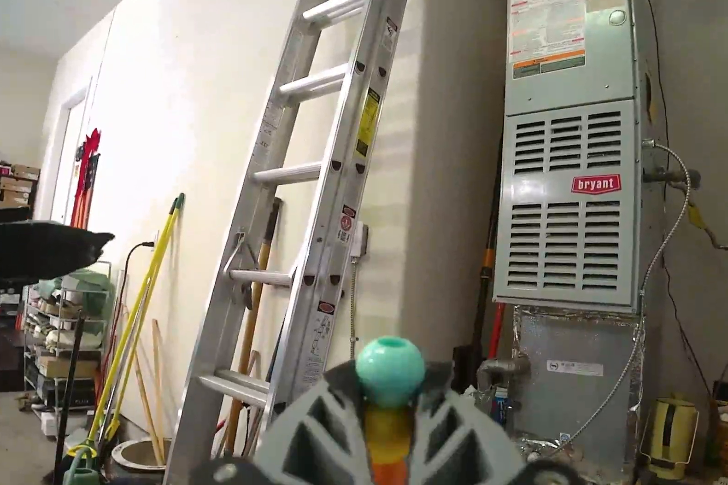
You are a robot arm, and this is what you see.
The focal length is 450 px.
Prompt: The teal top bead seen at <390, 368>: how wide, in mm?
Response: 15 millimetres

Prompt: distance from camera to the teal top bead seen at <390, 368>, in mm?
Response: 97 millimetres

